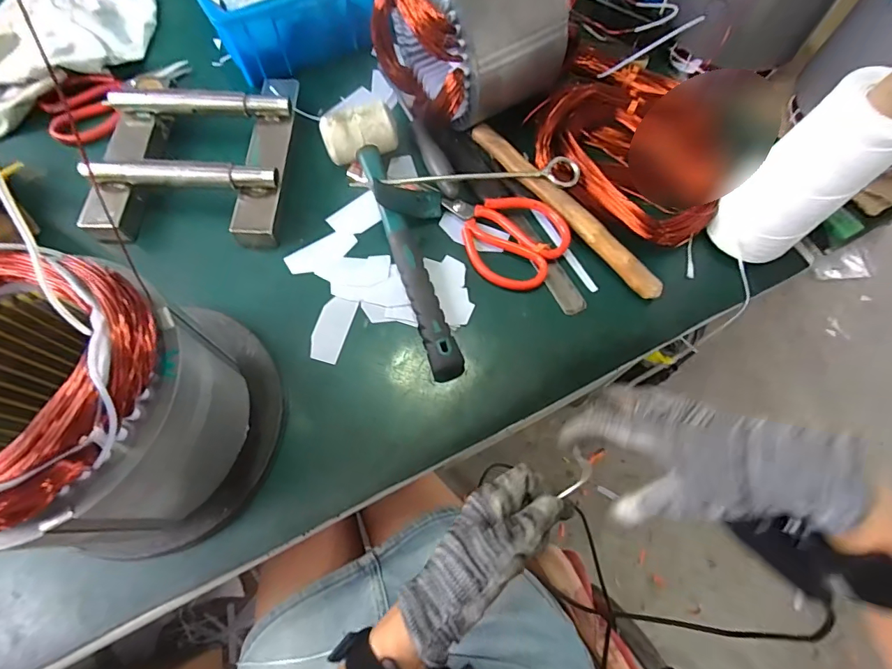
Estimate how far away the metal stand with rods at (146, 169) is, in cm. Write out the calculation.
Opposite edges: (92, 168), (285, 168)
True span ≈ 19.3 cm
Apparent span = 285 − 92 = 193 px
Focal length ≈ 440 px
Distance from the camera = focal length × true span ÷ apparent span = 440 × 19.3 ÷ 193 = 44.0 cm
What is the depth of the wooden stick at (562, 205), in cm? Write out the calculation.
Opposite edges: (478, 126), (659, 296)
True span ≈ 24.7 cm
Apparent span = √((659 − 478)² + (296 − 126)²) = 248 px
Distance from the camera = focal length × true span ÷ apparent span = 440 × 24.7 ÷ 248 = 43.8 cm
